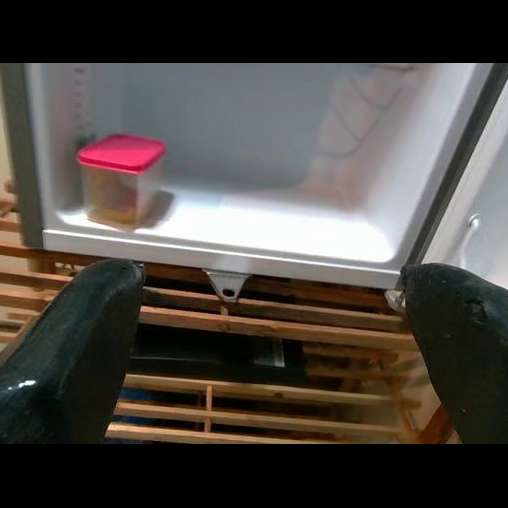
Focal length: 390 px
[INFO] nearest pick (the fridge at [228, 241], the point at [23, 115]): The point at [23, 115].
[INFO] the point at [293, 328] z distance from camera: 37.4 cm.
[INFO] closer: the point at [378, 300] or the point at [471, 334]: The point at [471, 334].
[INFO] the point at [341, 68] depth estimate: 47.7 cm.
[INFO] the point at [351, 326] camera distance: 40.2 cm.
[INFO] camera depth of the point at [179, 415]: 48.5 cm.
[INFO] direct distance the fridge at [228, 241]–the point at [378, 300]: 18.2 cm.
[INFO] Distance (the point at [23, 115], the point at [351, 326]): 36.3 cm.
